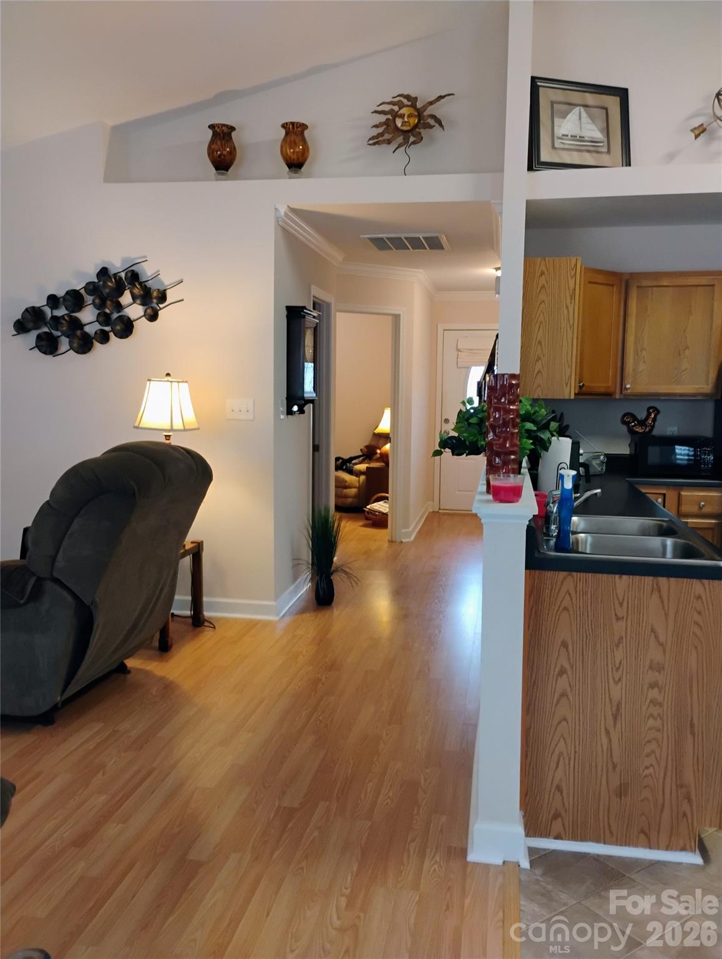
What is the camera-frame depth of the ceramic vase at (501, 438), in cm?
253.2
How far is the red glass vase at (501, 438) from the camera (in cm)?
253.2
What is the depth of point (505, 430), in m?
2.479
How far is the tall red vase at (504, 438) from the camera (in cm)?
253.2
